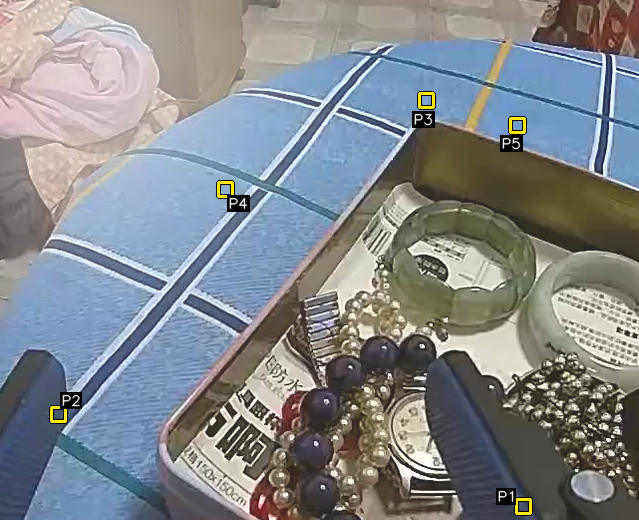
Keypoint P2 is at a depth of 0.105 meters.
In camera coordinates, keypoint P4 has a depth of 0.288 meters.
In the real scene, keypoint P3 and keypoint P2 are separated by 0.304 meters, point to point.
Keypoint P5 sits 0.345 meters from the camera.
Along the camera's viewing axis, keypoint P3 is 0.358 meters out.
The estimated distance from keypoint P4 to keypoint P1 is 0.233 meters.
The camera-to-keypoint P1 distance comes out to 0.077 meters.
